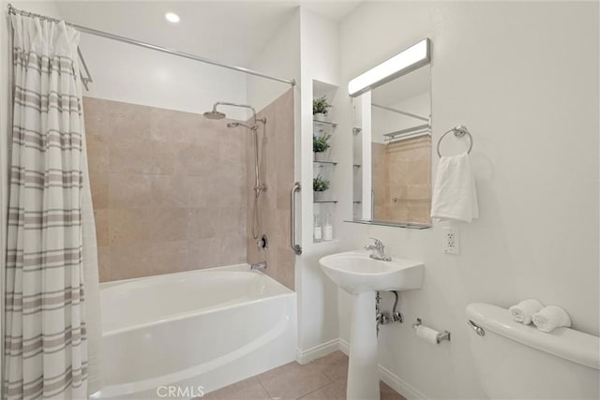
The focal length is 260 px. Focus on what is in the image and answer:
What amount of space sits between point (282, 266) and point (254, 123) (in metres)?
1.50

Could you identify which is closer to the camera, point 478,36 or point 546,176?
point 546,176

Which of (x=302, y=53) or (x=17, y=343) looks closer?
(x=17, y=343)

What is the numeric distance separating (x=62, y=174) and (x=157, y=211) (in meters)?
1.34

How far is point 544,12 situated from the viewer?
41.9 inches

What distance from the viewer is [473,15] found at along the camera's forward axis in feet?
4.24

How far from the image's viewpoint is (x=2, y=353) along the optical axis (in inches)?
42.6

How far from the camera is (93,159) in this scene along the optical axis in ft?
7.32

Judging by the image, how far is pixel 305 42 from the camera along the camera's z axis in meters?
2.00

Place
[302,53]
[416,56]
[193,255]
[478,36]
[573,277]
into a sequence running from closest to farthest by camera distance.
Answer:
1. [573,277]
2. [478,36]
3. [416,56]
4. [302,53]
5. [193,255]

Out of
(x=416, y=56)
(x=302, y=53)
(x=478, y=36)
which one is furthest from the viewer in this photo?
(x=302, y=53)

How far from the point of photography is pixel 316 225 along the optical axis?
2.18m

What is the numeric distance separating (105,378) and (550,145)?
2424 millimetres

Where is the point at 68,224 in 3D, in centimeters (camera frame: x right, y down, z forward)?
(-108, 11, 122)

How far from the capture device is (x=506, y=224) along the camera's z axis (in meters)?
1.18

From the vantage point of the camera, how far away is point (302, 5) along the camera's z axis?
1.96 meters

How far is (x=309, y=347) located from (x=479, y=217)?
152cm

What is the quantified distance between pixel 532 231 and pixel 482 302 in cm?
41

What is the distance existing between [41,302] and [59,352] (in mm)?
236

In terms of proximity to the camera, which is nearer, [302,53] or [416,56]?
[416,56]

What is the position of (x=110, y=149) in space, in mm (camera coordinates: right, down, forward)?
(-1665, -444, 2291)

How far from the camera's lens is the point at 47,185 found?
1.16 m

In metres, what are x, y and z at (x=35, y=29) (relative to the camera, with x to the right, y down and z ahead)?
(-1.21, -0.78, 1.19)
